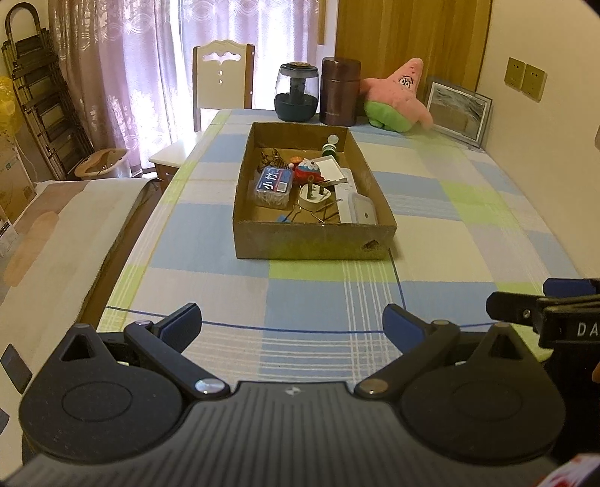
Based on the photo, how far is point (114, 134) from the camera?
5.405ft

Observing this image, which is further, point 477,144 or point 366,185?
point 477,144

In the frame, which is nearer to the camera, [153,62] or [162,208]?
[162,208]

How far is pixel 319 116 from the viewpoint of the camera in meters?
0.76

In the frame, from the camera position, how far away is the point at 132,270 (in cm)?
35.0

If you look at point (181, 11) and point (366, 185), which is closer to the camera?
point (366, 185)

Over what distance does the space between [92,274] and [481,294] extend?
0.92 m

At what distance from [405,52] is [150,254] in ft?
2.79

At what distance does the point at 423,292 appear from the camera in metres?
0.34

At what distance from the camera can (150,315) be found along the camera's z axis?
0.30 metres

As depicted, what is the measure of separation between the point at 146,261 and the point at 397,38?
85.4 centimetres

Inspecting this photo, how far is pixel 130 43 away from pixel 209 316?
1828 millimetres

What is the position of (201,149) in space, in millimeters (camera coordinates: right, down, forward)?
(-213, -206, 608)

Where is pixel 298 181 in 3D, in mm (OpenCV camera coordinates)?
(11, -99, 486)

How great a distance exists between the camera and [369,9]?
0.58 meters

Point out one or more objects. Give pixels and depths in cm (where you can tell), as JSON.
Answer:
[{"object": "pink star plush", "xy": [398, 97], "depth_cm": 65.5}, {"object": "chair", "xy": [223, 79], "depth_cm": 125.7}, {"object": "dark glass jar", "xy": [296, 92]}, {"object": "green spool", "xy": [329, 150], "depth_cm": 56.5}, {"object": "white lidded container", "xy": [362, 209], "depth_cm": 38.6}, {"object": "folded ladder", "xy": [41, 105]}]

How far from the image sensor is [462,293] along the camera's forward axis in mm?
341

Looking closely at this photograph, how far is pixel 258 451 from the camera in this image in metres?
0.04
